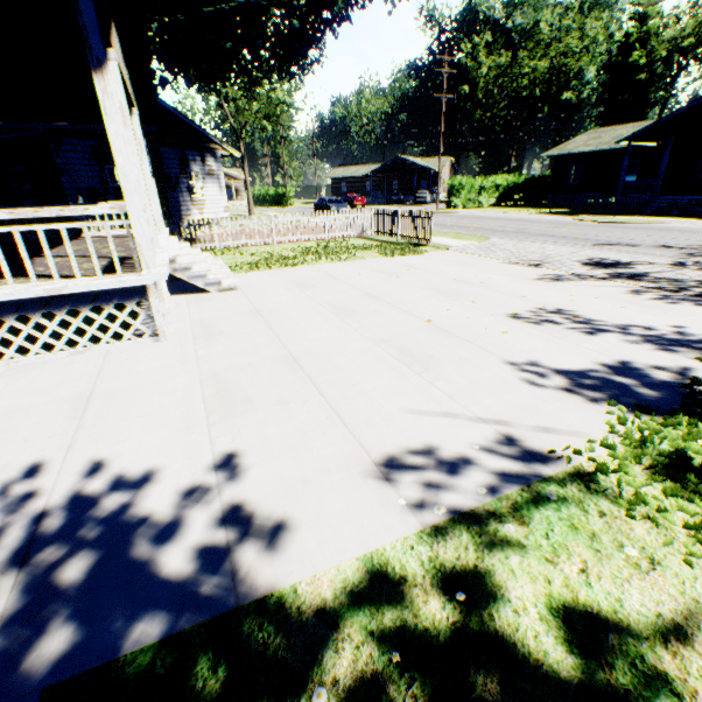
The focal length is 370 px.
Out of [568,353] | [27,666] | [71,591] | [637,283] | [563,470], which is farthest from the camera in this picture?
[637,283]

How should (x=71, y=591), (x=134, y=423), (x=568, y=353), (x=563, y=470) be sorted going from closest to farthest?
(x=71, y=591) → (x=563, y=470) → (x=134, y=423) → (x=568, y=353)

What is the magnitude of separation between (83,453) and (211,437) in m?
1.15

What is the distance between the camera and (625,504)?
2.63 metres

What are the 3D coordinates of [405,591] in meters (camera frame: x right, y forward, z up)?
(0.31, 2.14, -1.40)

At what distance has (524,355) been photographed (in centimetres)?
511

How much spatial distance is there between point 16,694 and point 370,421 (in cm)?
285

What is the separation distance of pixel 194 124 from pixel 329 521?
23.8 m

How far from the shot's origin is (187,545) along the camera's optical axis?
8.11 feet

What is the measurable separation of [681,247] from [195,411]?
618 inches

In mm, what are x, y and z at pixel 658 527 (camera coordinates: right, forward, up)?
(2057, 2497, -1187)

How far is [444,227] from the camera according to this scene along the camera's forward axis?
21.2 m

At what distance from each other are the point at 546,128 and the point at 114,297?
316 feet

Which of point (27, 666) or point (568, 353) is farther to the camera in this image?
point (568, 353)

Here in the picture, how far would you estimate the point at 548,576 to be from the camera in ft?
7.23

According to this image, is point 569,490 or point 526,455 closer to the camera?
point 569,490

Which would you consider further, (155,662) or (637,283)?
(637,283)

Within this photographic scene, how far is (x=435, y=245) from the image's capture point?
14476 millimetres

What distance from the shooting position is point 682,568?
223 centimetres

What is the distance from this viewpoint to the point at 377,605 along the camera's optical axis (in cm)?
207

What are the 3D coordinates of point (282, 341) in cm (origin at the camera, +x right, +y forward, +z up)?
(-108, 590, 15)

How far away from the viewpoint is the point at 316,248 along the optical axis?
1531 cm

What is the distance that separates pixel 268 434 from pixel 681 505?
3.26 m
